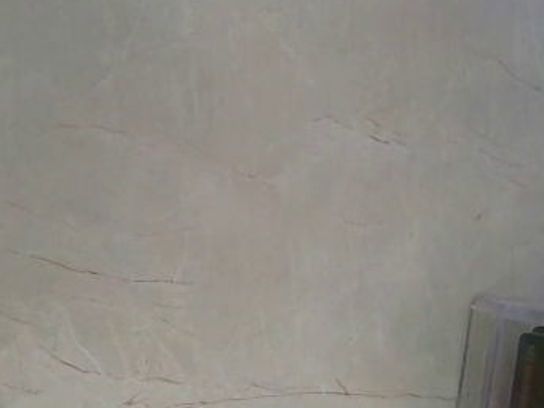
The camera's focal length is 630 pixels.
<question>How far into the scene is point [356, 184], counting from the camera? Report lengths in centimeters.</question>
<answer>Somewhere near 19.9 centimeters.</answer>
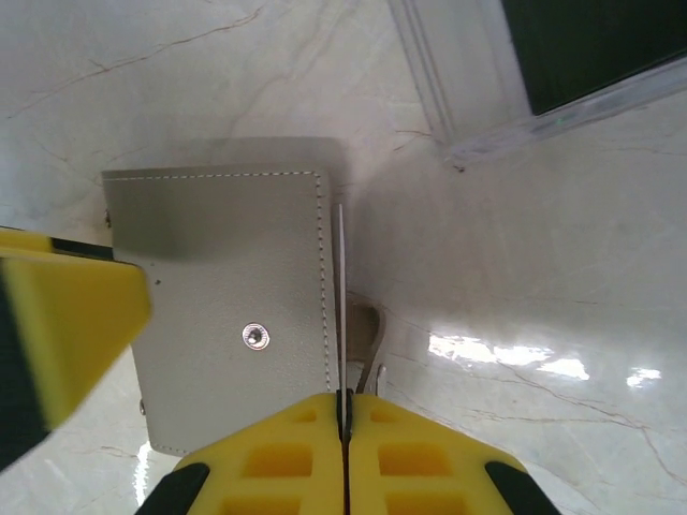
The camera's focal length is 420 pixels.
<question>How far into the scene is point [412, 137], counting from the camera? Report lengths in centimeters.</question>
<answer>Somewhere near 11.4 centimeters.</answer>
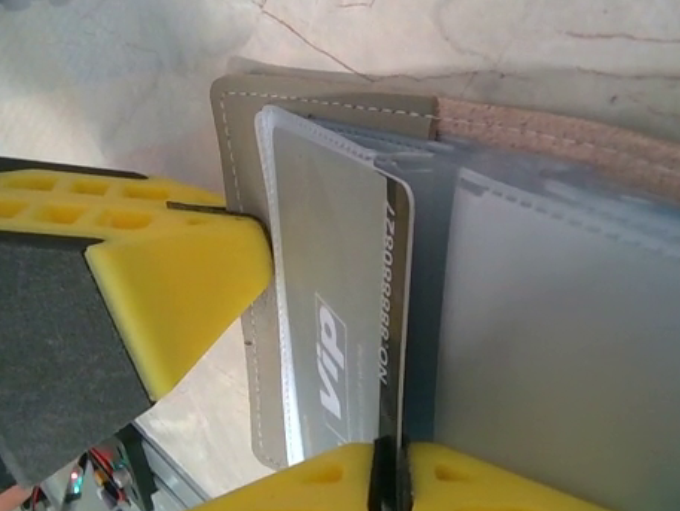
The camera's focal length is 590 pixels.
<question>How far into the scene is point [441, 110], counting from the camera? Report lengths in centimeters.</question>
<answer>Somewhere near 9.0 centimeters.</answer>
